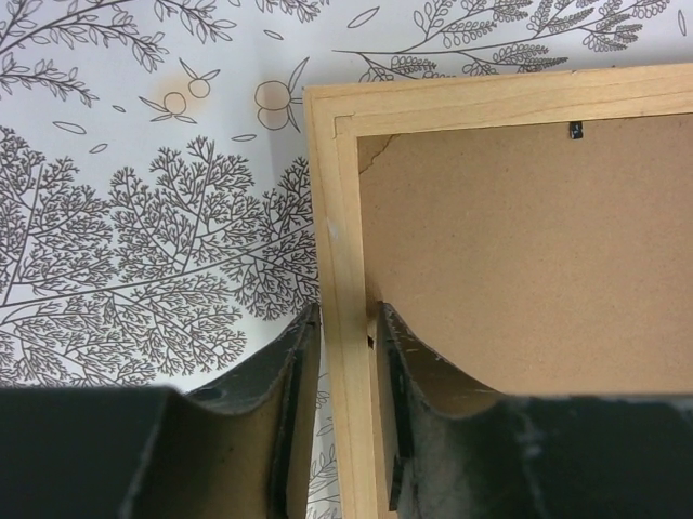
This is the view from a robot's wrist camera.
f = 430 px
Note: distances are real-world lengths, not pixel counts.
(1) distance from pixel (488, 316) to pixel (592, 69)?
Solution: 89 millimetres
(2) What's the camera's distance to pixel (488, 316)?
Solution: 161 millimetres
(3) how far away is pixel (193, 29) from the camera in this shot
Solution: 126 millimetres
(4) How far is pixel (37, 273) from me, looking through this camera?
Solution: 143 millimetres
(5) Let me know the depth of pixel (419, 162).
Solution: 140 millimetres
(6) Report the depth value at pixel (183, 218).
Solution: 143 millimetres
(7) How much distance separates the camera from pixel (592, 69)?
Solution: 129 millimetres
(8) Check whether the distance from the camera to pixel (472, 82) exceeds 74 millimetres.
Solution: yes
